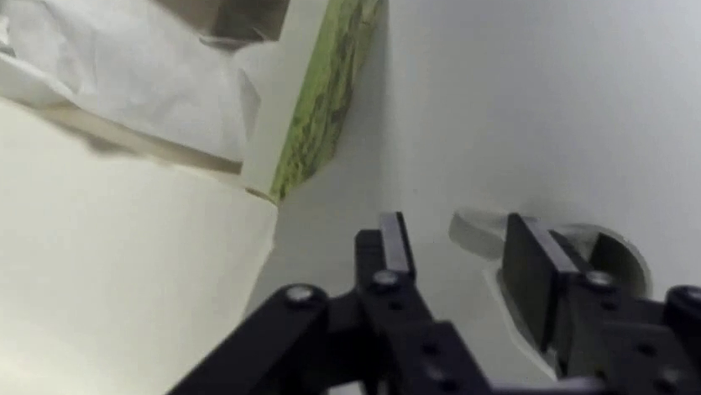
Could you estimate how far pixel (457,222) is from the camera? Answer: approximately 42.5 cm
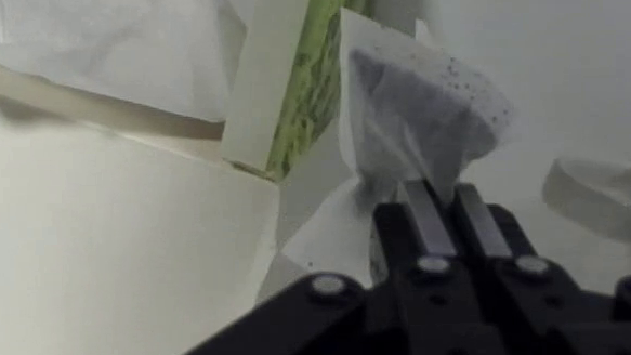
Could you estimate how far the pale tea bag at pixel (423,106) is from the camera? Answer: approximately 16.3 cm
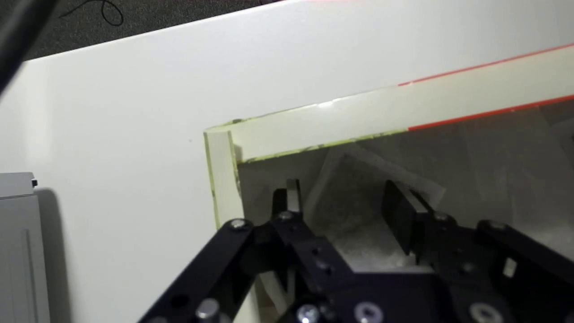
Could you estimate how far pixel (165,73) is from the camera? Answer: approximately 30.0 cm
